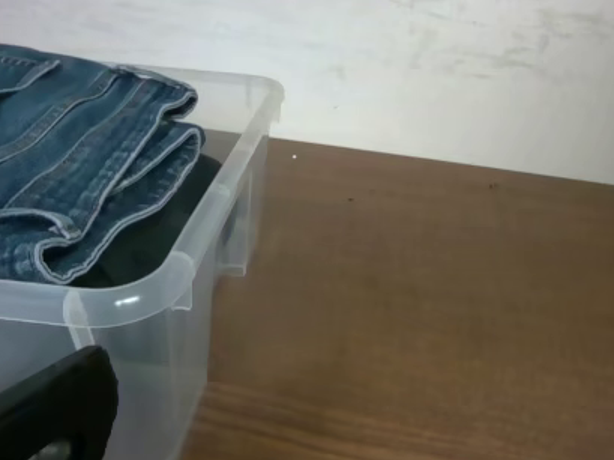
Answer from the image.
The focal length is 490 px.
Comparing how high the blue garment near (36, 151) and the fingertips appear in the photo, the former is higher.
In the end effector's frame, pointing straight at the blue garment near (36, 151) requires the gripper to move down.
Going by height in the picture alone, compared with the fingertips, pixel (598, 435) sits lower.
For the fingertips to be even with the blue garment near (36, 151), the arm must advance 19.0 cm.
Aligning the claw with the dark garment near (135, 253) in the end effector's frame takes 11.1 cm to the left and 6.3 cm down.
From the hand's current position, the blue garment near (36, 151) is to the left.
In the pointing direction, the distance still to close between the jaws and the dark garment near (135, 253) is 14.5 cm.
